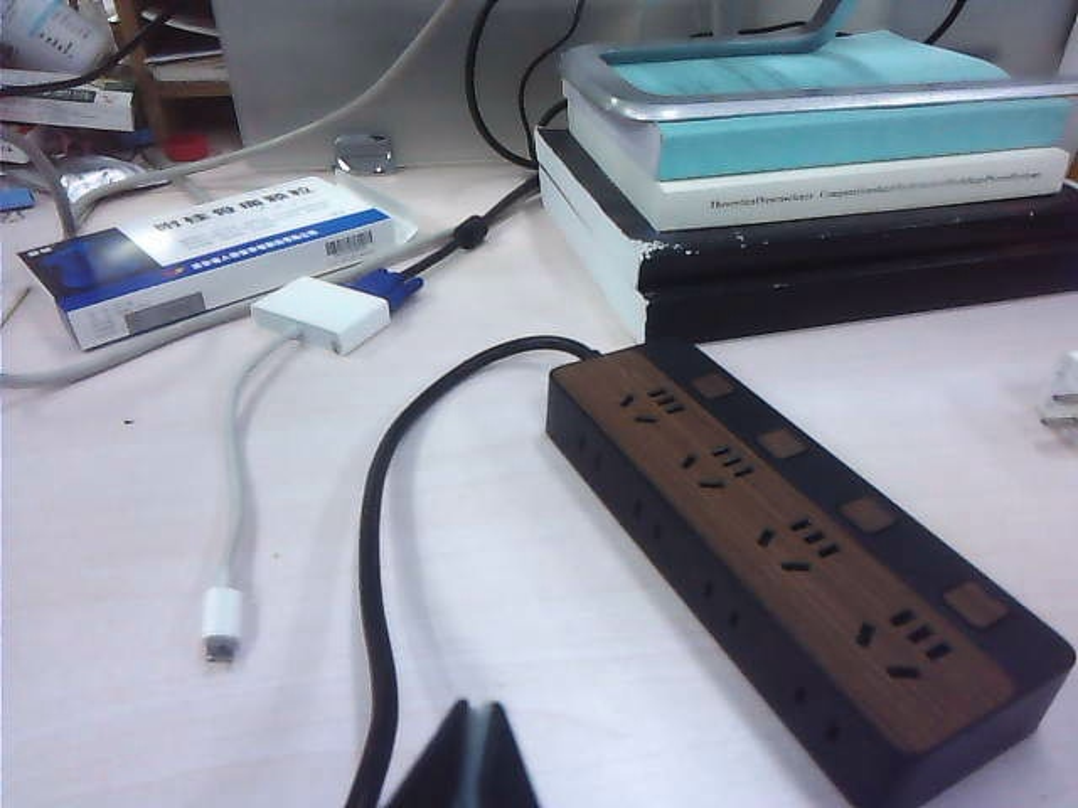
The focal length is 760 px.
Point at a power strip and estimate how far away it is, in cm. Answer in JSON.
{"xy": [893, 657], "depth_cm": 20.9}
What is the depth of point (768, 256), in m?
0.39
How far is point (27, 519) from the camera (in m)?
0.29
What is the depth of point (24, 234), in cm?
49.6
